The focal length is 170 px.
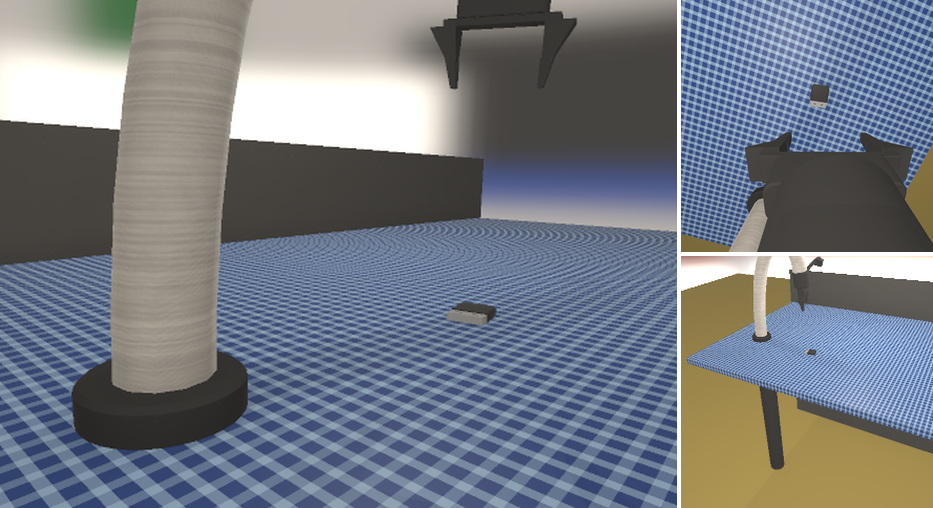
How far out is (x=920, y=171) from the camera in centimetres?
131.4

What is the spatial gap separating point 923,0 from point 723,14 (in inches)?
14.23

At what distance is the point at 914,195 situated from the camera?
1.38m

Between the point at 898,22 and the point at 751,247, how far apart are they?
18.25 inches

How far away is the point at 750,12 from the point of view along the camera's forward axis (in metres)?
0.32

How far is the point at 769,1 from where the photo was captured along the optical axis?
0.31 m

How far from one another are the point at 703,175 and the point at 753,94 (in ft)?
0.76

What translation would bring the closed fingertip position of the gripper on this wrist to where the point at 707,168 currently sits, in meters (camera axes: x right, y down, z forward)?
(-0.247, 0.088, 0.260)

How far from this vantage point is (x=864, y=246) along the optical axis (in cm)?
3.4

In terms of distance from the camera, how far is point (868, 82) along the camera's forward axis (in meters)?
0.33

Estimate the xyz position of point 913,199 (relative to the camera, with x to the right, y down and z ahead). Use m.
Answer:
(0.920, 0.634, 1.388)

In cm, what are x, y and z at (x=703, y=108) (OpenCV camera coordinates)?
(-21.5, -3.6, 38.0)

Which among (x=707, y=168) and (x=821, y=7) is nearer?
(x=821, y=7)

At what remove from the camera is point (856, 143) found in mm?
369

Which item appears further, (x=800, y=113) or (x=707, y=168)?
(x=707, y=168)

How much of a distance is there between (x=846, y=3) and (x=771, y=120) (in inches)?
10.38

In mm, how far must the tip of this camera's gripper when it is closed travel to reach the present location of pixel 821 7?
267

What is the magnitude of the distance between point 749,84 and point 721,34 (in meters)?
0.10

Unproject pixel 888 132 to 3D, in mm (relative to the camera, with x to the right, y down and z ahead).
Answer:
(177, 13, 355)

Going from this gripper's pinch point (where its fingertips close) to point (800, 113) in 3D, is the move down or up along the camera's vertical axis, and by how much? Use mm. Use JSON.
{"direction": "up", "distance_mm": 37}

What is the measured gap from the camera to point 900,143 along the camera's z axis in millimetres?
359

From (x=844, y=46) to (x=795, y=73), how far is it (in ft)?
0.35

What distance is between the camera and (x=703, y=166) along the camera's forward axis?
16.46 inches
